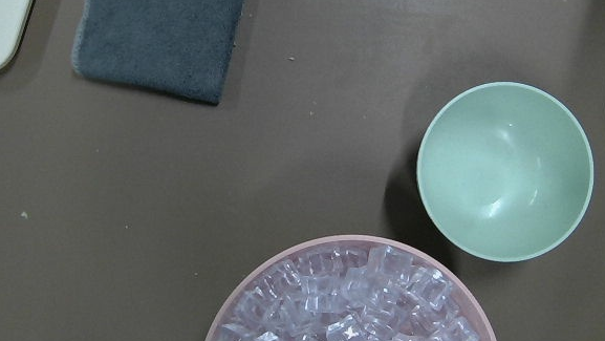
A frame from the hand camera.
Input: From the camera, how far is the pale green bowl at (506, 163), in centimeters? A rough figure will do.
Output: 41 centimeters from the camera.
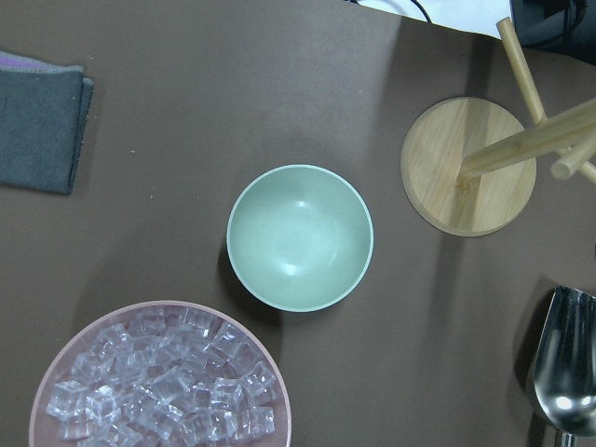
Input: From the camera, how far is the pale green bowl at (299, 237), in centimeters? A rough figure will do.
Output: 44 centimeters from the camera.
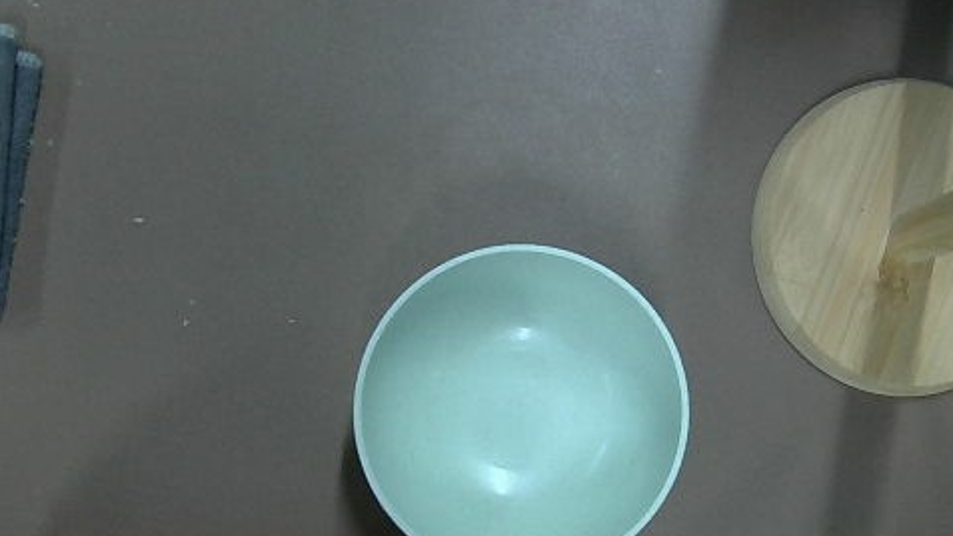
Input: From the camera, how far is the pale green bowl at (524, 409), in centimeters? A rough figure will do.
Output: 42 centimeters from the camera.
